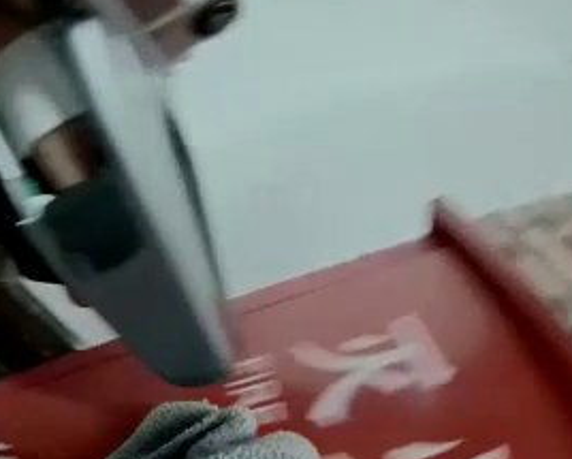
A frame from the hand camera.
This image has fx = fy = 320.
Between the spot at pixel (302, 127) and the spot at pixel (494, 255), what's the distance? Measure in millimeters. Just the number. 294
Which has the larger distance to the camera, the spot at pixel (395, 144) or the spot at pixel (404, 404)? spot at pixel (395, 144)
I need the actual distance from the spot at pixel (425, 293) to the spot at pixel (404, 404), not the on-screen one. Measure in millimeters. Just the number. 68
Find the real distance, not the image one, between the spot at pixel (308, 180) and the spot at pixel (395, 144). Measure in millimeters. Just the number. 135
Of the spot at pixel (430, 167) and the spot at pixel (302, 127), which is a longer way from the camera? spot at pixel (430, 167)
Along the viewing direction, how far away is the spot at pixel (308, 180)? Measure in millimeters. Just the number. 438
